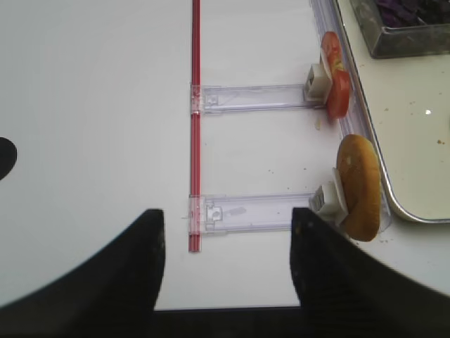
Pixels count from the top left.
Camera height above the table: 33 cm
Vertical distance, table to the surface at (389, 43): 3 cm
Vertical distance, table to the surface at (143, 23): 0 cm
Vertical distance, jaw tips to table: 21 cm
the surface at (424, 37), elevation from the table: 3 cm
